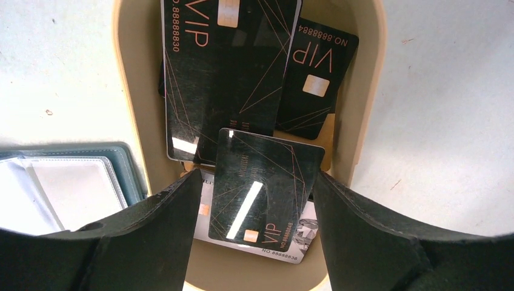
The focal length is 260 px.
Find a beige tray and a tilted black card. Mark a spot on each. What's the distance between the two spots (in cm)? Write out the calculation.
Beige tray: at (130, 91), depth ~ 10.8 cm
Tilted black card: at (261, 200), depth ~ 14.9 cm
Offset across the image ~ 7.7 cm
Depth offset = 14.9 - 10.8 = 4.1 cm
Total distance = sqrt(offset across the image**2 + depth offset**2) = sqrt(7.7**2 + 4.1**2) = 8.7 cm
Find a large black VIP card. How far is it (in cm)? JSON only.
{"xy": [226, 66], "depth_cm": 11.6}
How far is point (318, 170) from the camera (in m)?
0.14
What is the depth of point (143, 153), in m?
0.12
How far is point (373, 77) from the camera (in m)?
0.10
